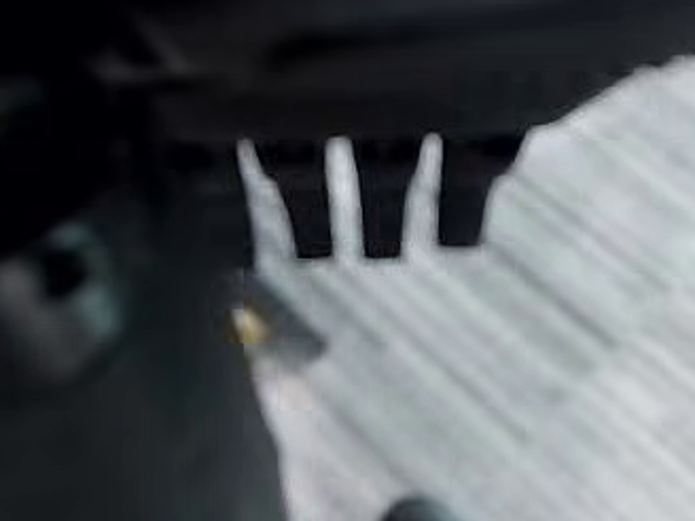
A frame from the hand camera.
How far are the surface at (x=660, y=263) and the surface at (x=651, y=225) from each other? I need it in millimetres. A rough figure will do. Best guess: 36mm.
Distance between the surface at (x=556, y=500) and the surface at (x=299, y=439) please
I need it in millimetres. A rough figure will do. It comes to 222mm.
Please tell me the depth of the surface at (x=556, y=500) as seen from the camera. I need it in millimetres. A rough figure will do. Its depth is about 519mm.
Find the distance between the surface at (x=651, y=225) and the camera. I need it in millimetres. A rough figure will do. About 568mm.
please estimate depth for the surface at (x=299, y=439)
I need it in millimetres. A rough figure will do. The depth is 566mm.
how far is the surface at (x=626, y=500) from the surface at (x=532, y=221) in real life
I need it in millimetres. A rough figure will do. ~249mm
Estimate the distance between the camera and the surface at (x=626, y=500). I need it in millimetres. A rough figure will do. 511mm.
